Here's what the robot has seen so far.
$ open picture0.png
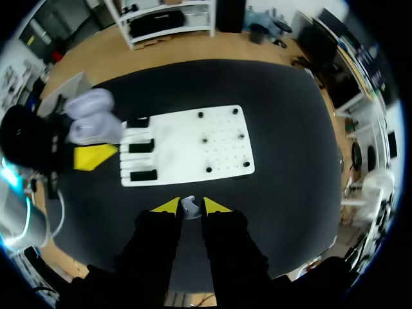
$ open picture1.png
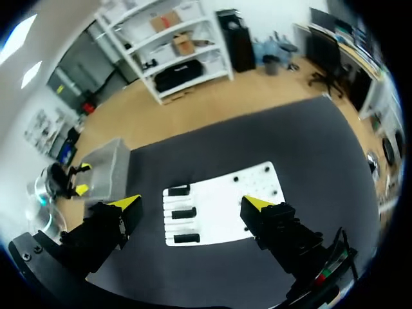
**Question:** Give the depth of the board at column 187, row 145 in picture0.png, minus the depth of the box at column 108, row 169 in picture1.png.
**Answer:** -231 mm

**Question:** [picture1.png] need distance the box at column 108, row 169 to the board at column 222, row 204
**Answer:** 512 mm

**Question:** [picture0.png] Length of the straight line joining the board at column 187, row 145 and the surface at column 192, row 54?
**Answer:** 1477 mm

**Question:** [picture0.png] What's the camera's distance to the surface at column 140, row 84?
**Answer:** 335 mm

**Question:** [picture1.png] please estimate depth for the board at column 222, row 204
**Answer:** 294 mm

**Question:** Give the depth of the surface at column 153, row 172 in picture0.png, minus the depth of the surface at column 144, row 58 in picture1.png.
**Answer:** -1408 mm

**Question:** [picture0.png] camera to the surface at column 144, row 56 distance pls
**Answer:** 1325 mm

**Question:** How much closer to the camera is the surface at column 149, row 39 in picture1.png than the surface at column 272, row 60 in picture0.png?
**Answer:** 168 mm

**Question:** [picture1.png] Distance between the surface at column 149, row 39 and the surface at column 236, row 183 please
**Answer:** 1682 mm

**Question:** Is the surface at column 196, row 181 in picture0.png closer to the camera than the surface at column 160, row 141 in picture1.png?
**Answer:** yes

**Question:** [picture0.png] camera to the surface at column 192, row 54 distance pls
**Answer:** 1289 mm

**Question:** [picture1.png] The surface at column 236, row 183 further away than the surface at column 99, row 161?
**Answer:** no

